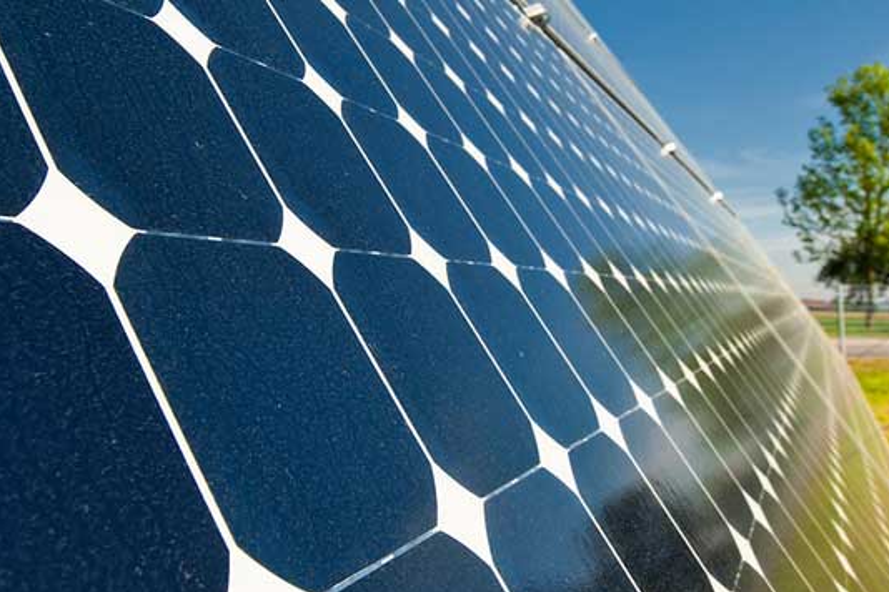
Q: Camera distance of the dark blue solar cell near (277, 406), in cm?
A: The dark blue solar cell near (277, 406) lies at roughly 27.1 cm from the camera.
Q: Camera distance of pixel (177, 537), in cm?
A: Pixel (177, 537) lies at roughly 21.7 cm from the camera.
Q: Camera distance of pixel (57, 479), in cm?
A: Pixel (57, 479) lies at roughly 20.2 cm from the camera.
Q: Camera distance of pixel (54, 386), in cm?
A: Pixel (54, 386) lies at roughly 21.4 cm from the camera.
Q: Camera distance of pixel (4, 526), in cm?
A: Pixel (4, 526) lies at roughly 18.9 cm from the camera.
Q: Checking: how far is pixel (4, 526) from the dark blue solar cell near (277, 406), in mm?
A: Straight-line distance, pixel (4, 526) to the dark blue solar cell near (277, 406): 91 mm.
